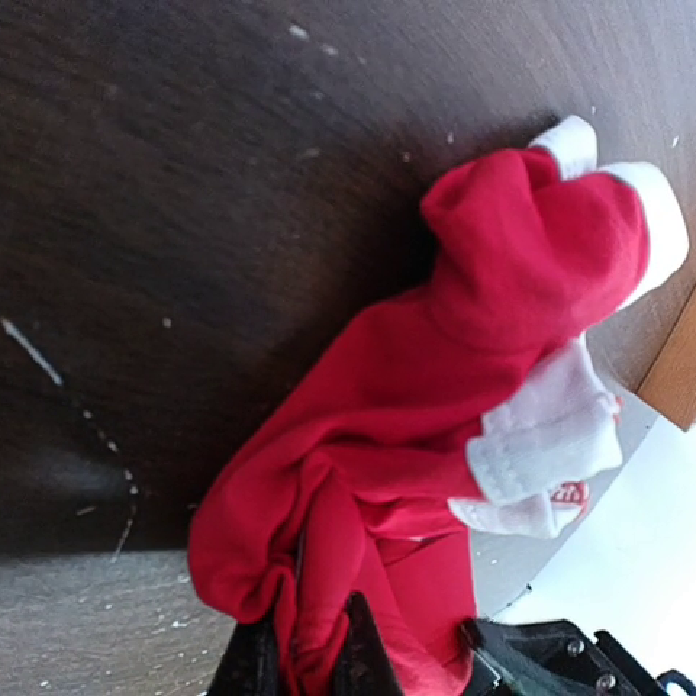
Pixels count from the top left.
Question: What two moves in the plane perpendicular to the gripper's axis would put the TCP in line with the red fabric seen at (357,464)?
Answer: 9 millimeters right, 35 millimeters up.

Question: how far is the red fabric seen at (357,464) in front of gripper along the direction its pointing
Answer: Approximately 7 millimeters.

